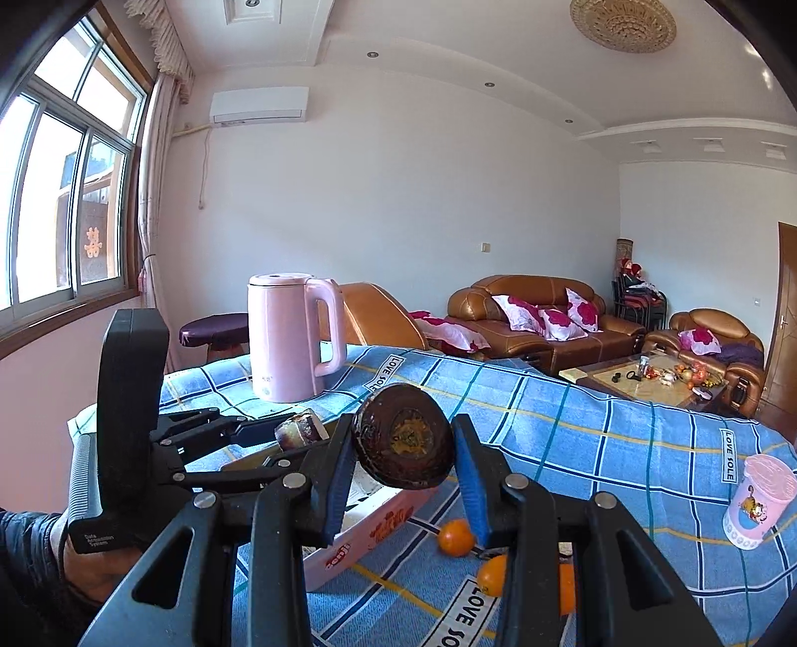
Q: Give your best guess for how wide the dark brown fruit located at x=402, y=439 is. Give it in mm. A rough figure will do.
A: ~34 millimetres.
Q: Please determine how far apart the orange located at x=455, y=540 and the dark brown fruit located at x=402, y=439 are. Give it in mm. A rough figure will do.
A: ~187 millimetres.
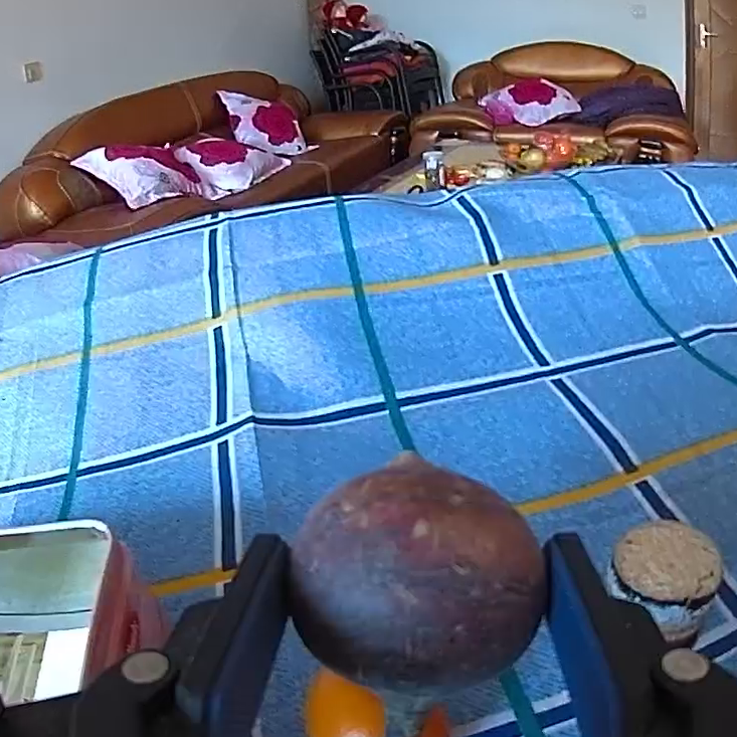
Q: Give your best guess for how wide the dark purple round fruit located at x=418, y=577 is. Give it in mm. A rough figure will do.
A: ~45 millimetres.
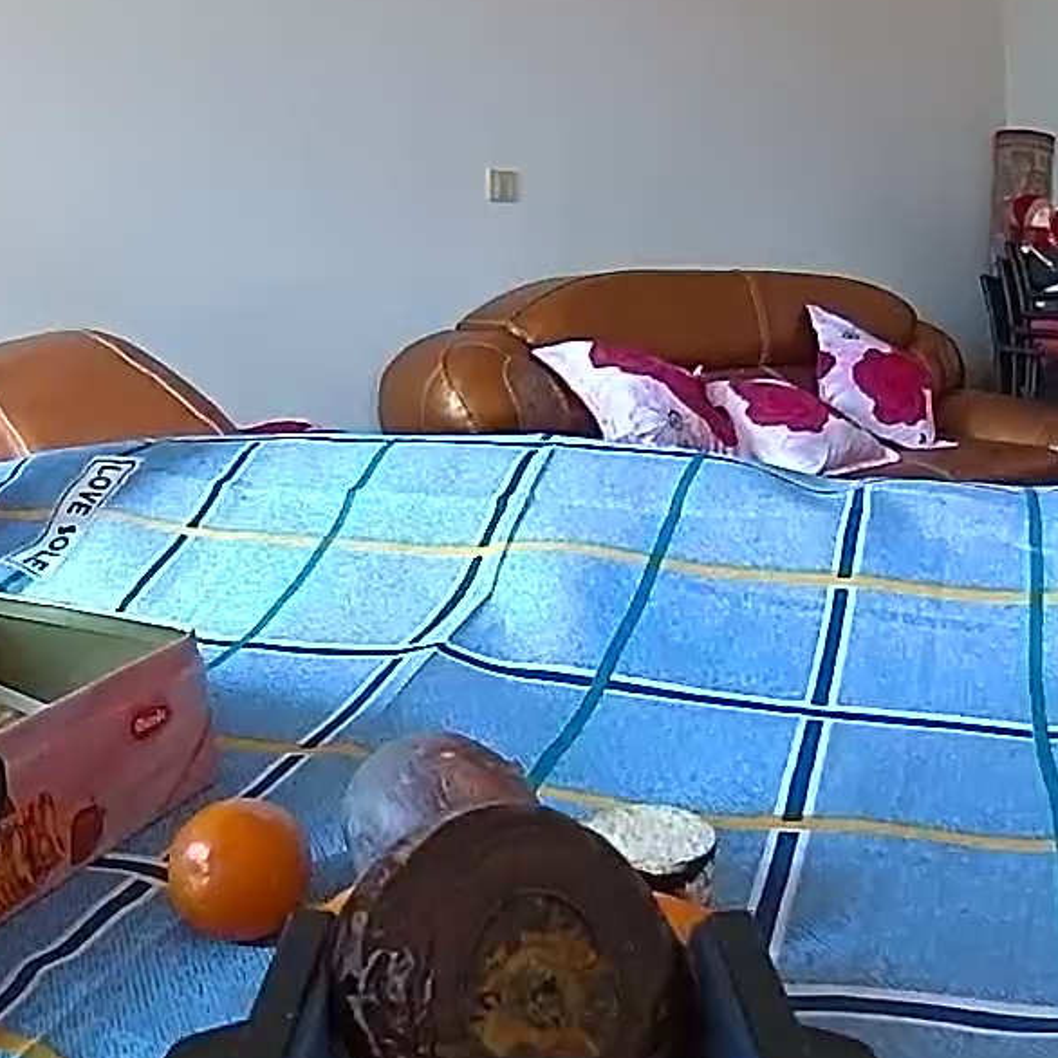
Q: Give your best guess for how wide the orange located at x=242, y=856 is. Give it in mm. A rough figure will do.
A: ~34 millimetres.
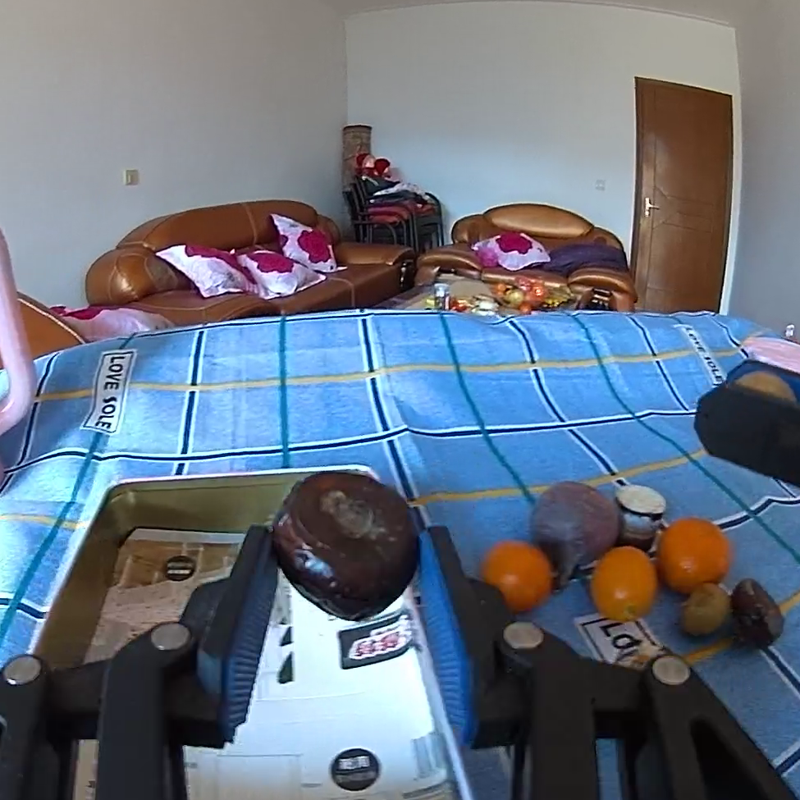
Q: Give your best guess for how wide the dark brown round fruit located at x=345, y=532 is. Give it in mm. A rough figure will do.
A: ~34 millimetres.
